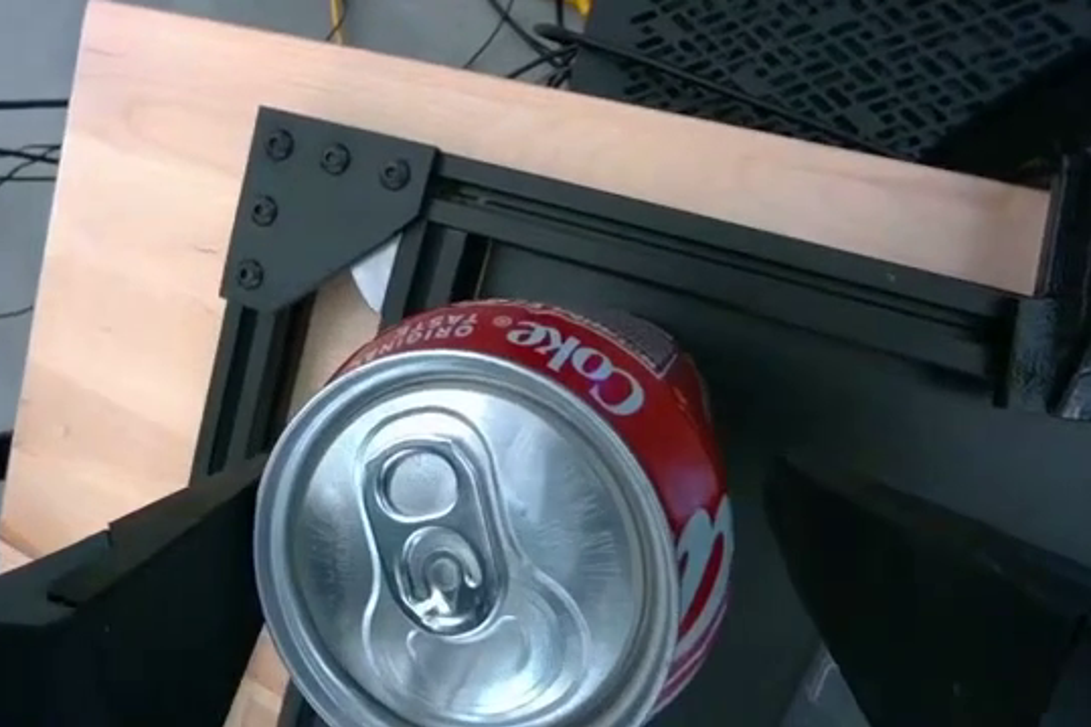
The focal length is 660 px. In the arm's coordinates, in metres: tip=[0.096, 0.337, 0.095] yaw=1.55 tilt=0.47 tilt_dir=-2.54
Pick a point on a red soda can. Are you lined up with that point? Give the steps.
Red soda can: pixel (488, 547)
Going straight down, the gripper lands at: (535, 484)
Error right in the picture ≈ 0.001 m
Error up in the picture ≈ -0.003 m
Picture right, in the arm's axes = (cos(yaw), sin(yaw)) = (cos(1.55), sin(1.55)) = (0.021, 1.000)
Picture up, in the arm's axes = (-sin(yaw), cos(yaw)) = (-1.000, 0.021)
Move = error right * picture right + error up * picture up = 0.001 * (0.021, 1.000) + (-0.003) * (-1.000, 0.021) = (0.003, 0.001) m
Goal = tip + move = (0.096, 0.337) + (0.003, 0.001) = (0.099, 0.338) m
Length of the move = sqrt(0.003^2 + 0.001^2) = 0.003 m
Lined up (within 0.02 m)? 0.003 < 0.02, so yes
